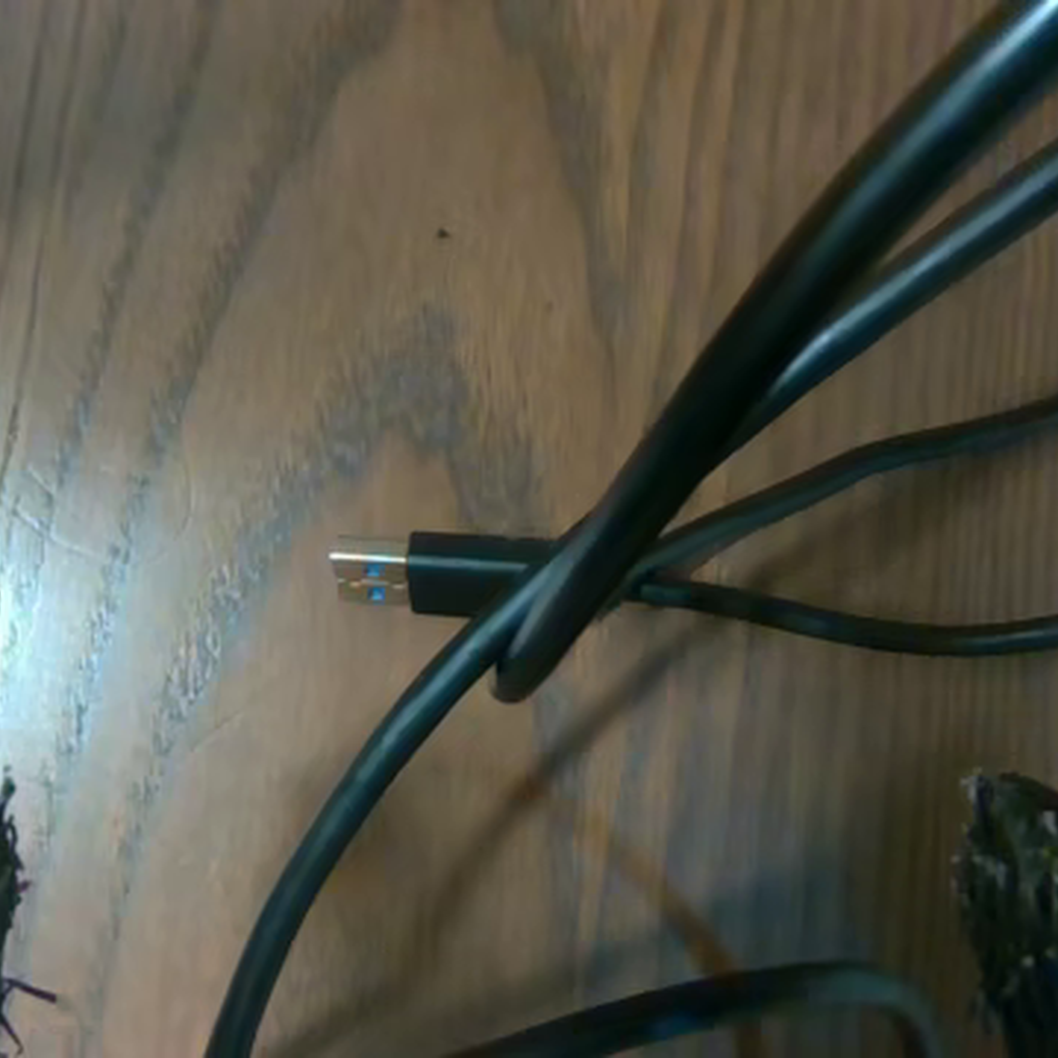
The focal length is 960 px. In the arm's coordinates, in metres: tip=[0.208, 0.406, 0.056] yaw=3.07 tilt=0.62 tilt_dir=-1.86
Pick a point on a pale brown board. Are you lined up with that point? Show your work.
Pale brown board: pixel (157, 292)
Spot straight below the gripper: (414, 802)
Error right in the image ≈ -0.045 m
Error up in the image ≈ 0.084 m
Image right, in the arm's axes = (cos(yaw), sin(yaw)) = (cos(3.07), sin(3.07)) = (-0.997, 0.072)
Image up, in the arm's axes = (-sin(yaw), cos(yaw)) = (-0.072, -0.997)
Move = error right · image right + error up · image up = -0.045 · (-0.997, 0.072) + 0.084 · (-0.072, -0.997) = (0.039, -0.087) m
Goal = tip + move = (0.208, 0.406) + (0.039, -0.087) = (0.247, 0.319) m
Distance to move = √(0.039² + (-0.087)²) = 0.095 m
Lined up (within 0.02 m)? 0.095 ≥ 0.02, so no
